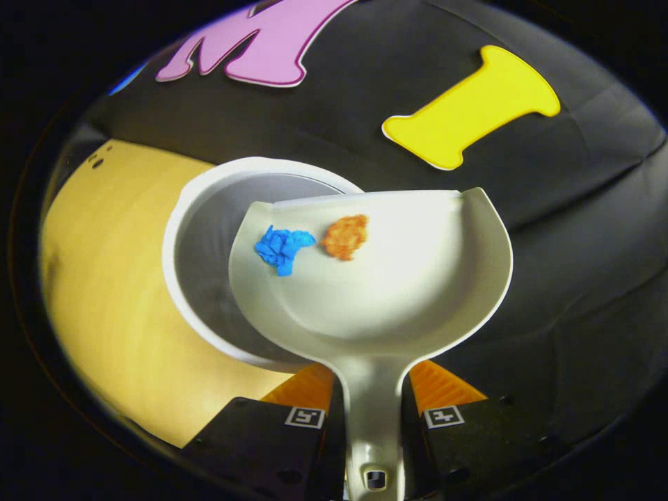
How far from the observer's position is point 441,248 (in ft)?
0.547

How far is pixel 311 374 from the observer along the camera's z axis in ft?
0.369

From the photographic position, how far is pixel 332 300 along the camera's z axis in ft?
0.546

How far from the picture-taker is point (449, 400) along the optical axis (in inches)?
2.80

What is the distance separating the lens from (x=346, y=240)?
17.6cm

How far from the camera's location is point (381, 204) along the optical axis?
0.184m

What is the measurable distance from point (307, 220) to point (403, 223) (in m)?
0.081

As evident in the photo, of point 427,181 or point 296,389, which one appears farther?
point 427,181

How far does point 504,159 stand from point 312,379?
46.5cm

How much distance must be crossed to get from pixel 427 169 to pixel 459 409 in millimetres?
432

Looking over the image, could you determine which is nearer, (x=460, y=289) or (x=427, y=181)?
(x=460, y=289)

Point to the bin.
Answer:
(203,209)

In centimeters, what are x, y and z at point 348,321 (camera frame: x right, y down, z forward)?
(0.9, 5.9, 15.6)

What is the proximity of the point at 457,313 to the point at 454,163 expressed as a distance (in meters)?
0.347

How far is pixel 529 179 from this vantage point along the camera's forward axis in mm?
297

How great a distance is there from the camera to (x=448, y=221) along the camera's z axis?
0.170m

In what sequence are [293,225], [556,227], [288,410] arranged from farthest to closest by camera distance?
[556,227]
[293,225]
[288,410]

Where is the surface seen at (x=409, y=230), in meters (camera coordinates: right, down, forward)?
(0.061, -0.019, 0.174)
